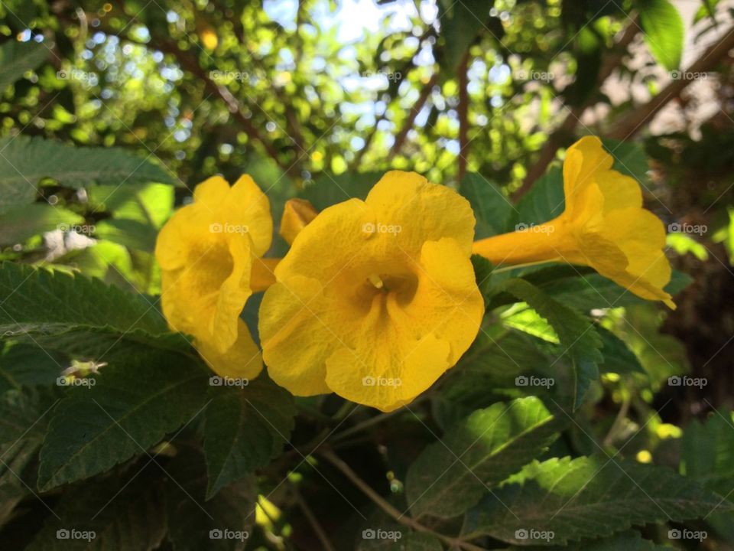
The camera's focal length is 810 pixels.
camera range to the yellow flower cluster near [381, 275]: 16 cm
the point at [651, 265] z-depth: 15 cm
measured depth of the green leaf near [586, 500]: 15 cm
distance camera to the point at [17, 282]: 14 cm
